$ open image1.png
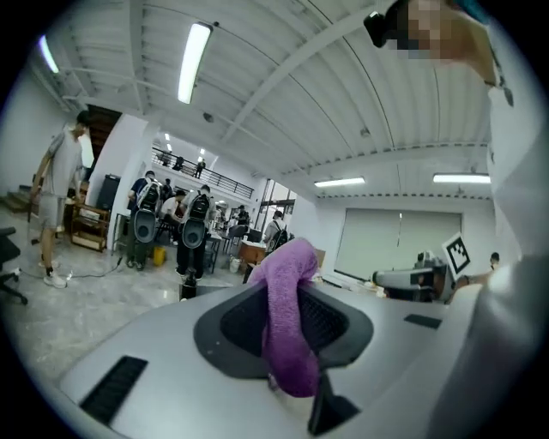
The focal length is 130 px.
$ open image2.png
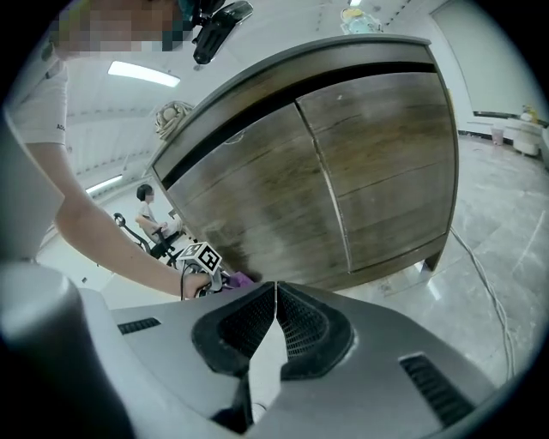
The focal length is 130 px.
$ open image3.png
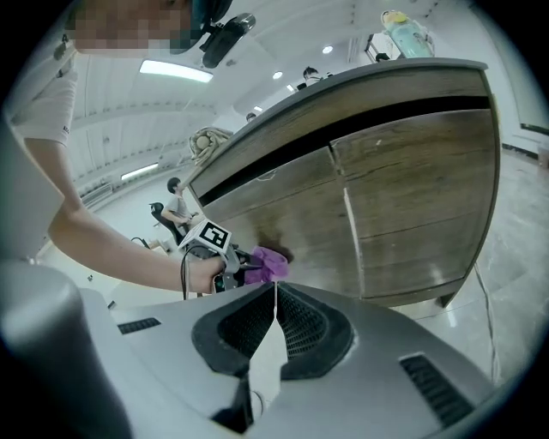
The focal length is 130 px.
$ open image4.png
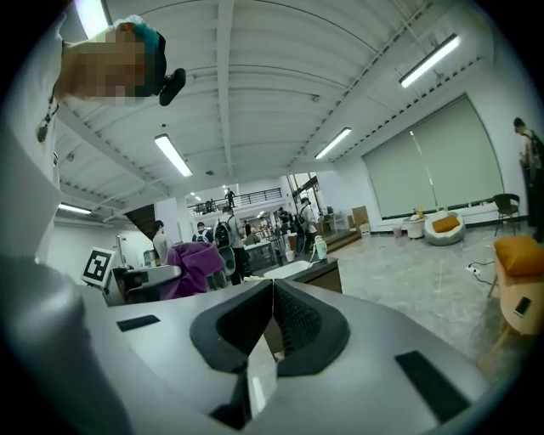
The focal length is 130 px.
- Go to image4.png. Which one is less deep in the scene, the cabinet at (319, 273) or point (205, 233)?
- The cabinet at (319, 273).
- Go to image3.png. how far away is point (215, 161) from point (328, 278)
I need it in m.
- 0.42 m.
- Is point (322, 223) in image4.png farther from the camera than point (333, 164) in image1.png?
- Yep.
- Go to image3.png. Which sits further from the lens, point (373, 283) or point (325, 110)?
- Point (373, 283).
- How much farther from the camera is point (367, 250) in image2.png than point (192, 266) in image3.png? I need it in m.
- 0.10 m.
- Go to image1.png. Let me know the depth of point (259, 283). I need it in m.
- 0.09 m.
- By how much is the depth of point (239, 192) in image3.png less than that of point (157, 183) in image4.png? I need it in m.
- 2.20 m.
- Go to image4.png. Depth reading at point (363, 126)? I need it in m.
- 2.37 m.
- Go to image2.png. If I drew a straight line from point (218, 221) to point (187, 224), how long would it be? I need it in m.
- 0.11 m.
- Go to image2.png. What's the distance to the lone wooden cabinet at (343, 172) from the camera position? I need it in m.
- 0.22 m.
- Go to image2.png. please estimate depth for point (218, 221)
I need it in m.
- 0.31 m.
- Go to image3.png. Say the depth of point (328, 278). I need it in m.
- 0.33 m.
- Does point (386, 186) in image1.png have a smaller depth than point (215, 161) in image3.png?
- Nope.
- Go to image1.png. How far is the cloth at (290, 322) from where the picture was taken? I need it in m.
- 0.08 m.
